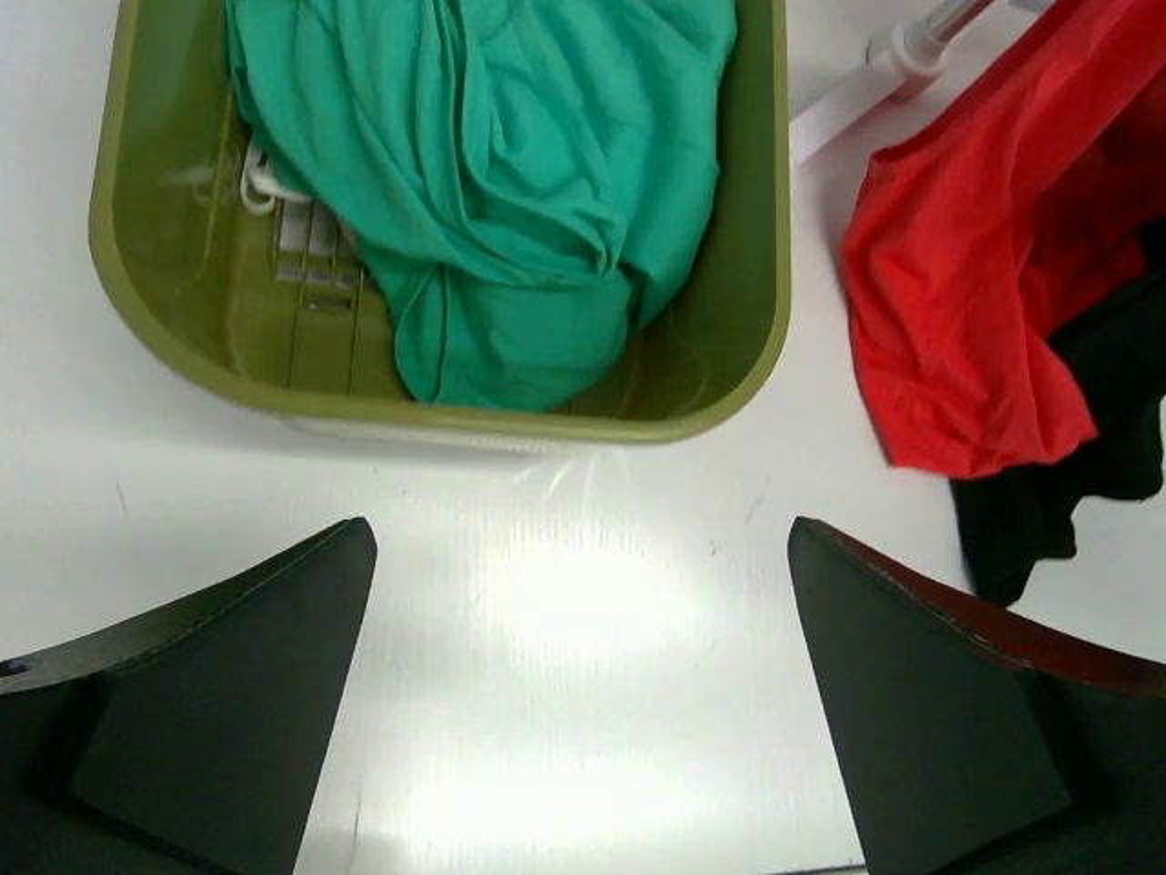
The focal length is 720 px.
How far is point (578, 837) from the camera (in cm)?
41.7
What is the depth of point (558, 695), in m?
0.428
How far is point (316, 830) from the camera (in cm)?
38.0
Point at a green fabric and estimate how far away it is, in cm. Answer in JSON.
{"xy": [512, 154], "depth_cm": 36.1}
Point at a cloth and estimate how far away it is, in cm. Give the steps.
Position in the image: (997, 223)
Opposite edges: (1003, 57), (1003, 469)
Apparent span = 469 - 57 = 412 px
Physical span ≈ 26.5 cm
Distance = focal length * physical span / apparent span = 720 * 26.5 / 412 = 46.3 cm
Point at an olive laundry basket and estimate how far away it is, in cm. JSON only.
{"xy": [261, 308], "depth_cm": 39.5}
